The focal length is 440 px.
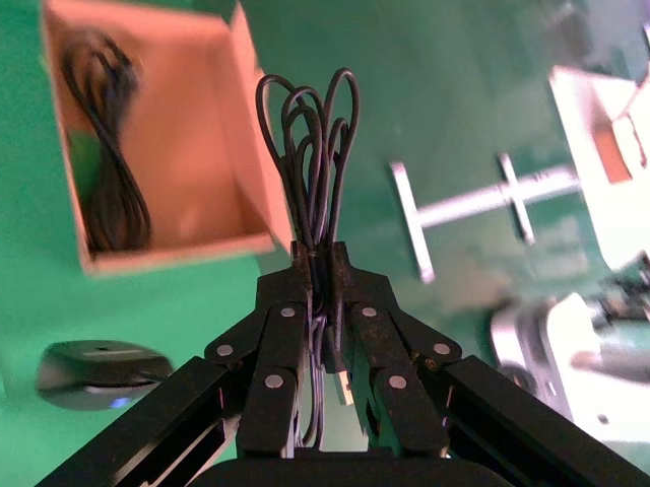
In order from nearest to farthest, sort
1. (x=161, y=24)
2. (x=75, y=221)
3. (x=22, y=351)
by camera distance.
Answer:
(x=22, y=351)
(x=75, y=221)
(x=161, y=24)

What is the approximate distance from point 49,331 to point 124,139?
192 mm

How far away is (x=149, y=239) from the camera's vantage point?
417mm

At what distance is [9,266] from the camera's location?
33.9cm

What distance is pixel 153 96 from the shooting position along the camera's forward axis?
44.9 cm

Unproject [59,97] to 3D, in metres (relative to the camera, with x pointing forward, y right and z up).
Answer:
(0.391, -0.246, 0.135)

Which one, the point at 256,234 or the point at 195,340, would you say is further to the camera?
the point at 256,234

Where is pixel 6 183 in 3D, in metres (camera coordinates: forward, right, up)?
(0.350, -0.268, 0.051)

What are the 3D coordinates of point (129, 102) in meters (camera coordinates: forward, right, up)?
(0.422, -0.193, 0.139)

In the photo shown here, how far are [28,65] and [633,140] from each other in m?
1.622

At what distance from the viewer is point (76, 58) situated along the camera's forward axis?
0.398m

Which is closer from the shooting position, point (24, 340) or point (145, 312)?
point (24, 340)

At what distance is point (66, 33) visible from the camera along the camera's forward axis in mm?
391

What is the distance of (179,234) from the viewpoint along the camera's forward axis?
17.22 inches

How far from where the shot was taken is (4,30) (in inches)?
14.69

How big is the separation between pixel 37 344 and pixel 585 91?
1.530 m

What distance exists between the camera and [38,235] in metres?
0.357

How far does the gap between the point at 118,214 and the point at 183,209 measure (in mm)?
67

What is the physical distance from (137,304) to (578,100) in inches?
54.58

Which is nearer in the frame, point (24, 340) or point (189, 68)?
point (24, 340)

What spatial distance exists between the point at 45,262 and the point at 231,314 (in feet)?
0.590

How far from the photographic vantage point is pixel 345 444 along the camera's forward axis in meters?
0.510

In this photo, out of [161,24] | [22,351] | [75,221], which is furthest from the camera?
[161,24]
